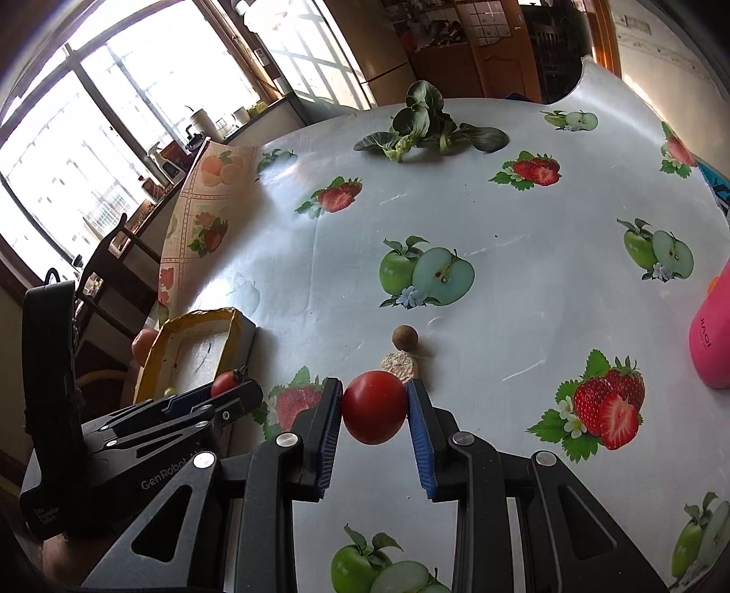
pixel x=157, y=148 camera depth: 89.3 cm
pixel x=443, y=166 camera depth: 31.5 cm
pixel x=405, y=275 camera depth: 26.6 cm
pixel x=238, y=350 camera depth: 28.6 cm
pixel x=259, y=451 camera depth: 7.1 cm
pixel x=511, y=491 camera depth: 6.4 cm
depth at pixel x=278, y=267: 34.2 cm
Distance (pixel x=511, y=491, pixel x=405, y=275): 22.1 cm
